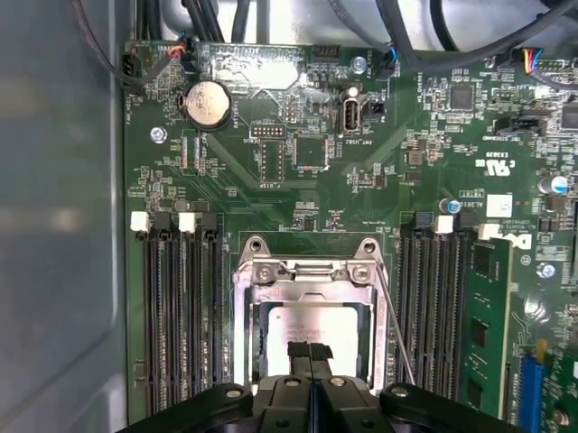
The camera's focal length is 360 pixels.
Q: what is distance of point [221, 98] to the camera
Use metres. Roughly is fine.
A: Approximately 0.16 metres
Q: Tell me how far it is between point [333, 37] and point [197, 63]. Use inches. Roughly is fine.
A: Approximately 3 inches
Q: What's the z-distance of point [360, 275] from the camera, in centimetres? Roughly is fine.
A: Approximately 17 centimetres
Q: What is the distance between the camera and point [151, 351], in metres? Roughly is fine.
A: Approximately 0.18 metres
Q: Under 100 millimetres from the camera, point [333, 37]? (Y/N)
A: N
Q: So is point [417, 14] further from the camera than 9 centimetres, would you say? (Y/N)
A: Y
